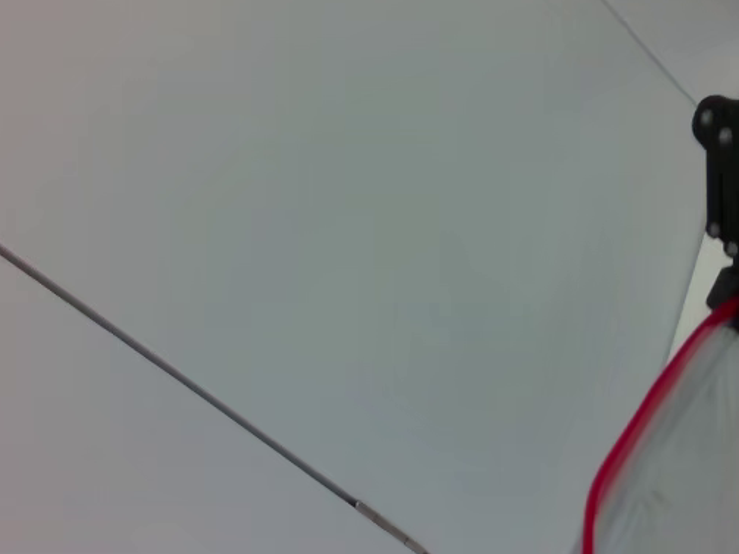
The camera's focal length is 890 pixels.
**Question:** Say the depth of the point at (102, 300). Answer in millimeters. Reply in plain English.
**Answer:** Looking through the camera, the point at (102, 300) is about 367 mm away.

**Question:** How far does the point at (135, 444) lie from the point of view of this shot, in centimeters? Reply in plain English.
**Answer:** The point at (135, 444) is at a depth of 36.5 cm.

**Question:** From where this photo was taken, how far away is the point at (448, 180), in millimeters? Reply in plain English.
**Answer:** The point at (448, 180) has a depth from the camera of 493 mm.

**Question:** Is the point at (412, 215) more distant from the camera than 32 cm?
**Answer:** yes

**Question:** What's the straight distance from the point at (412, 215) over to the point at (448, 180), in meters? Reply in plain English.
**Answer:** Measured point to point, the point at (412, 215) and the point at (448, 180) are 0.036 m apart.

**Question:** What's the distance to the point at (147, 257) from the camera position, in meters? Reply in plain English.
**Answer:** The distance between the lens and the point at (147, 257) is 0.382 m.

